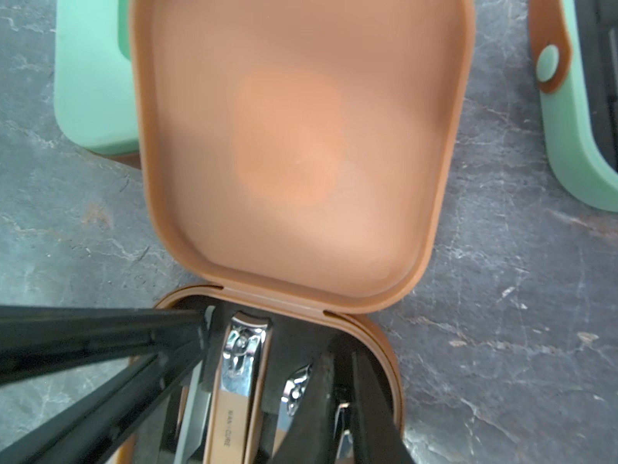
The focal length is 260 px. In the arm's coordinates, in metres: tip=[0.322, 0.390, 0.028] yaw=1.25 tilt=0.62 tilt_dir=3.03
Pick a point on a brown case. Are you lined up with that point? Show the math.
Brown case: pixel (299, 102)
Where the gripper would land if lowered vertically: (347, 369)
Offset right in the picture ≈ -0.012 m
Offset up in the picture ≈ 0.087 m
Picture right, in the arm's axes = (cos(yaw), sin(yaw)) = (cos(1.25), sin(1.25)) = (0.315, 0.949)
Picture up, in the arm's axes = (-sin(yaw), cos(yaw)) = (-0.949, 0.315)
Move = offset right · picture right + offset up · picture up = -0.012 · (0.315, 0.949) + 0.087 · (-0.949, 0.315) = (-0.086, 0.016) m
Goal = tip + move = (0.322, 0.390) + (-0.086, 0.016) = (0.236, 0.406) m
Distance to move = √((-0.086)² + 0.016²) = 0.087 m
Lined up (within 0.02 m)? 0.087 ≥ 0.02, so no
